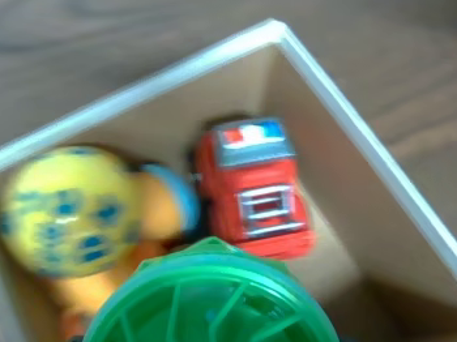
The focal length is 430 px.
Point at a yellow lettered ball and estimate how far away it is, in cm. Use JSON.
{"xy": [68, 204], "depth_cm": 18.1}
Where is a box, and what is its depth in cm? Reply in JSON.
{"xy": [391, 276], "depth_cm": 24.4}
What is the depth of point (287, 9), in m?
0.354
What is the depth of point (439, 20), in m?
0.351
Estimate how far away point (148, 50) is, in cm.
34.0
